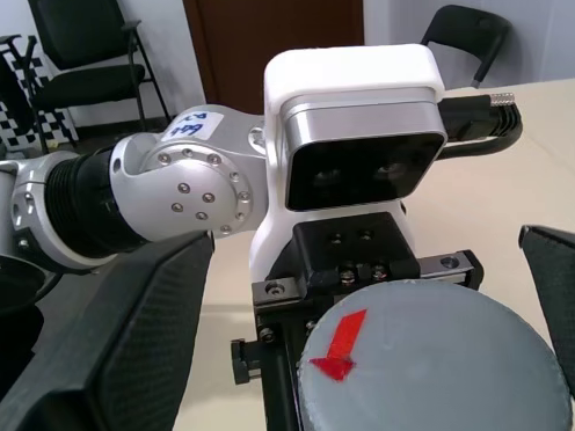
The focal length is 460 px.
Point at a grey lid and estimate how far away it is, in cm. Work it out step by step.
Location: (452, 400)
Opposite edges: (300, 385), (565, 385)
Apparent size = 565 - 300 = 265 px
True size ≈ 4.5 cm
Depth = focal length × true size / apparent size = 460 × 4.5 / 265 = 7.8 cm
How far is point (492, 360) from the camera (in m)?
0.081
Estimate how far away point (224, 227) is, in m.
0.224
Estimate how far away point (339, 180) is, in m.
0.124
